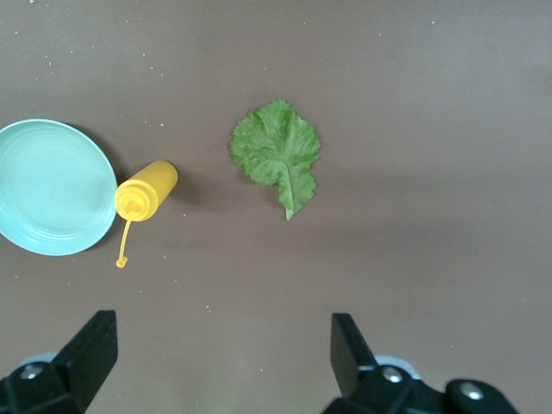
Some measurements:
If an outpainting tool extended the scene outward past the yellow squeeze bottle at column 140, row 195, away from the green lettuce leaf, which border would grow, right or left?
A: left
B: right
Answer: A
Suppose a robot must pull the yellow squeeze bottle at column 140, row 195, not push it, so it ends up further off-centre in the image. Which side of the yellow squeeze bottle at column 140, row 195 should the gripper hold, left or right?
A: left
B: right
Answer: A
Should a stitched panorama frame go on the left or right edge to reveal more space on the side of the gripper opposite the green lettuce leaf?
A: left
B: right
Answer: A
